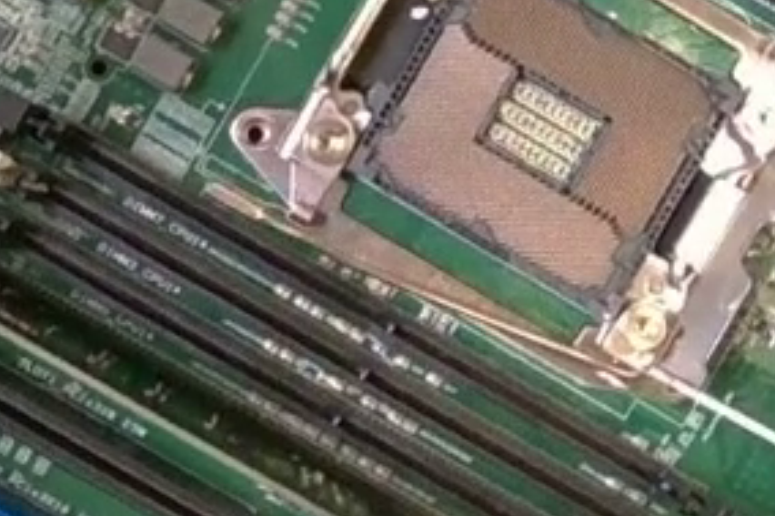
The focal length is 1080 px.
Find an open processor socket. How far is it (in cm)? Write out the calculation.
Pixel: (552, 116)
Edge pixels: (353, 26), (744, 254)
Size in the image = sqrt((744 - 353)**2 + (254 - 26)**2) = 453 px
Physical size ~ 8.5 cm
Distance from the camera = focal length * physical size / size in the image = 1080 * 8.5 / 453 = 20.3 cm
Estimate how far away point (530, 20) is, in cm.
20.6
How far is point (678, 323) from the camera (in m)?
0.202
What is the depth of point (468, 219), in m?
0.206
